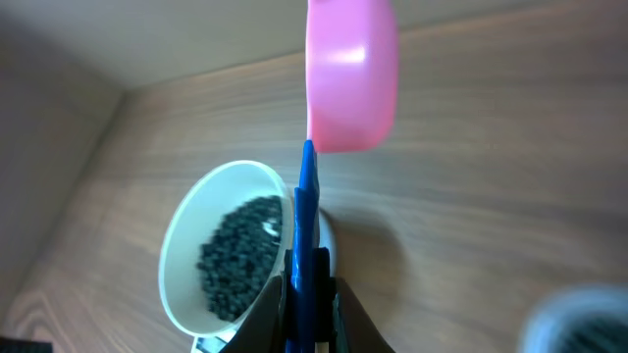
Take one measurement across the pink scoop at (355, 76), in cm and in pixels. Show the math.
Actual size ≈ 3.5 cm
Endpoints: (306, 76), (396, 76)
Size in pixels = 396 − 306 = 90 px
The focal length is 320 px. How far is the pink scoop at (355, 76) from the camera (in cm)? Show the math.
Depth = focal length × actual size / size in pixels = 320 × 3.5 / 90 = 12.4 cm
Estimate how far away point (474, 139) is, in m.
0.31
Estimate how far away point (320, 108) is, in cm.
12.1
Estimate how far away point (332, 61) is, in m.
0.12
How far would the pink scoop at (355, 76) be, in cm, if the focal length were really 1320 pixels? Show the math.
Depth = focal length × actual size / size in pixels = 1320 × 3.5 / 90 = 51.3 cm
